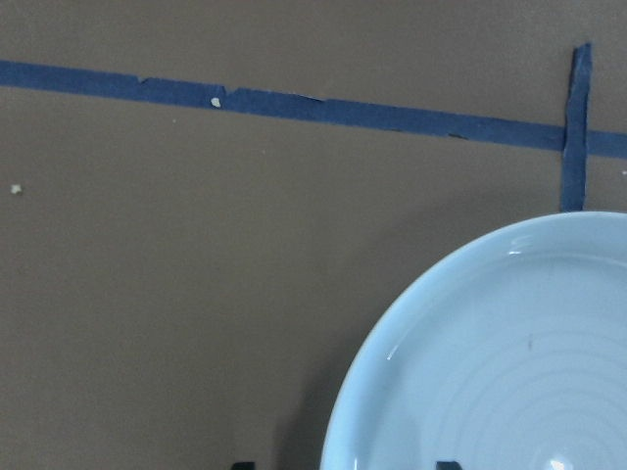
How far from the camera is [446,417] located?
15.8cm

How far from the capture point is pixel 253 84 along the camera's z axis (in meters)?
0.171

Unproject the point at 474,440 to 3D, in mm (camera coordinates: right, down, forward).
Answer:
(56, 70, 158)

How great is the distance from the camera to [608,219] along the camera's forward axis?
0.151 metres

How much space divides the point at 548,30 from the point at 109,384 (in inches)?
8.37

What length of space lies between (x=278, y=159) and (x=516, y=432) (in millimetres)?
129

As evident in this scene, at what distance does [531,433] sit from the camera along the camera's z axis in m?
0.160

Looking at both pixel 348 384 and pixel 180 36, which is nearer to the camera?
pixel 348 384

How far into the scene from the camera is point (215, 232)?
0.544 ft

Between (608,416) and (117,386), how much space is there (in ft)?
0.571

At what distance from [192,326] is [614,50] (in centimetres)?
19.6

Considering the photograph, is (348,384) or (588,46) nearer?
(348,384)

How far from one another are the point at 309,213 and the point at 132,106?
76 millimetres

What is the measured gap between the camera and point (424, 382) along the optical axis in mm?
158

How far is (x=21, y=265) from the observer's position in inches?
6.34

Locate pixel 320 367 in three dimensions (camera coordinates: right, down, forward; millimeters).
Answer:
(2, 47, 164)

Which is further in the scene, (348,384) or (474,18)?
(474,18)

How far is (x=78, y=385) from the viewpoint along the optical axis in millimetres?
159

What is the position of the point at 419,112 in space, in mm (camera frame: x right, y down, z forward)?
(40, -48, 174)

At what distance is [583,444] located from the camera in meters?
0.160
